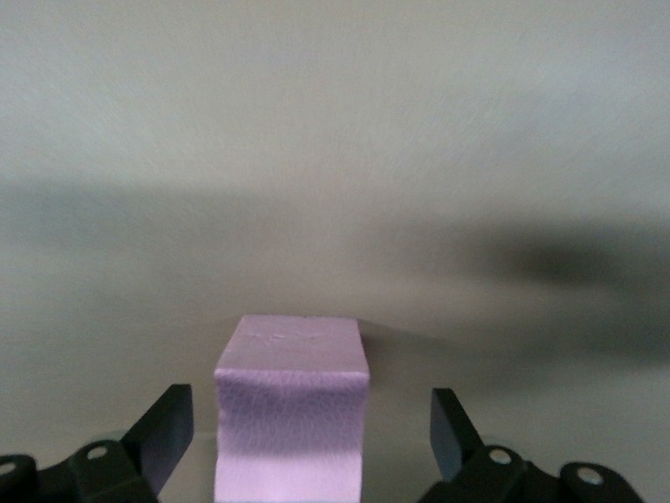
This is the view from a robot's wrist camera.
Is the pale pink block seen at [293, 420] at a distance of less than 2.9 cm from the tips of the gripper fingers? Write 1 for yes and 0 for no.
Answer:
1
